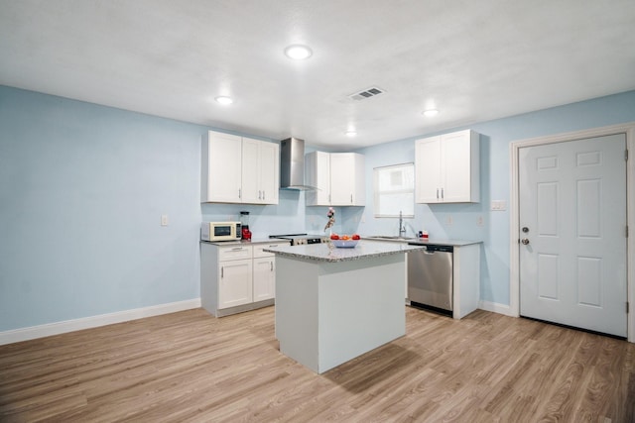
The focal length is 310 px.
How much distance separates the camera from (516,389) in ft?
7.22

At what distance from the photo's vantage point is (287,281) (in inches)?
106

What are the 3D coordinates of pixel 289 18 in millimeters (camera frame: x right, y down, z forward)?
(-181, -1238, 1962)

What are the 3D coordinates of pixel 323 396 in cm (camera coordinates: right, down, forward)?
(4, 127, 211)

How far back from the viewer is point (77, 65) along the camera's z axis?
102 inches

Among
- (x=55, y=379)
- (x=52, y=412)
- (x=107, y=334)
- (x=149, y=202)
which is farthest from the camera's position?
(x=149, y=202)

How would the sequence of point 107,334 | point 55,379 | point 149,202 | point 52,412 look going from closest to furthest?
point 52,412 → point 55,379 → point 107,334 → point 149,202

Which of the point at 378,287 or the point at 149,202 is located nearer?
the point at 378,287

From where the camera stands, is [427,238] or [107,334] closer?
[107,334]

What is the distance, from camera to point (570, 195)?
11.1 feet

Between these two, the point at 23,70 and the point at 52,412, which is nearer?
the point at 52,412

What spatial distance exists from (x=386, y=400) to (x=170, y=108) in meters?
3.65

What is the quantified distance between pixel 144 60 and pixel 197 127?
1.75 metres

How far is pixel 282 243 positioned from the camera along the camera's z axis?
4312mm

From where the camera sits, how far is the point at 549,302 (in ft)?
11.6

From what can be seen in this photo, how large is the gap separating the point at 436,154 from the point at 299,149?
2048 mm

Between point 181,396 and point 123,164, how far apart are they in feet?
8.97

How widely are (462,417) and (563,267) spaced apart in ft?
8.20

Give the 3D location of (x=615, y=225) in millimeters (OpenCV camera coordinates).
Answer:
(3035, 141, 3121)

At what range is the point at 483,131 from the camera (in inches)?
160

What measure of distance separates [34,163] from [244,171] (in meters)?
2.21

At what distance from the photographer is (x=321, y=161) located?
5328 millimetres

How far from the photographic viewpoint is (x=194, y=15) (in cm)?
194
